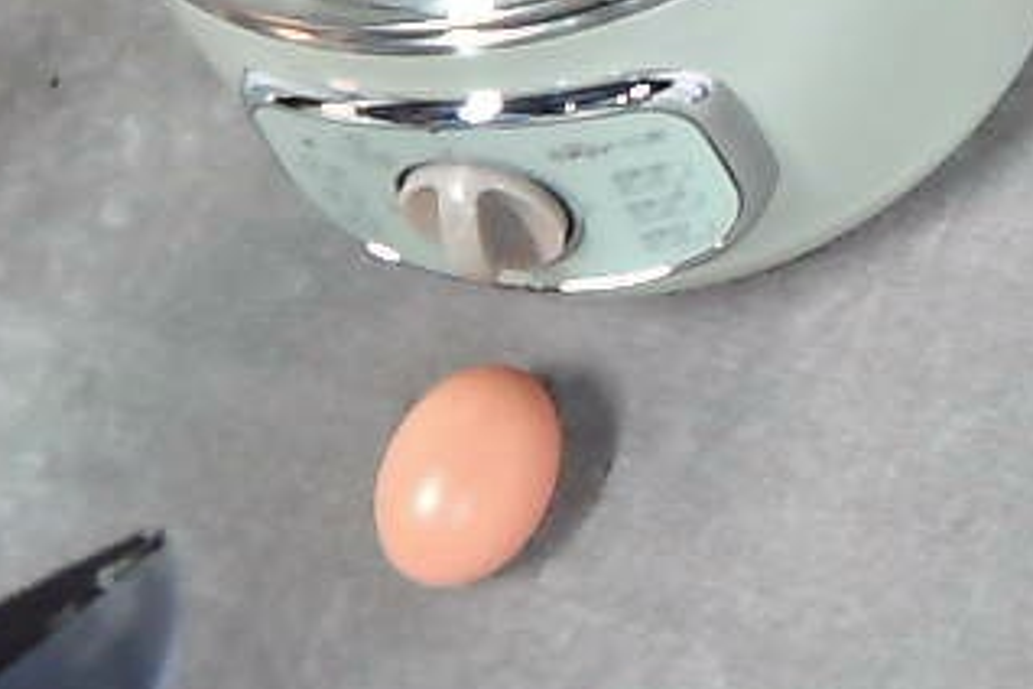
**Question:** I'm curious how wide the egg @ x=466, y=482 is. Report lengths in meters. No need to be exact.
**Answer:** 0.04m

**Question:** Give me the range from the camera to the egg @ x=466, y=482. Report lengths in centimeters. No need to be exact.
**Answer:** 36cm

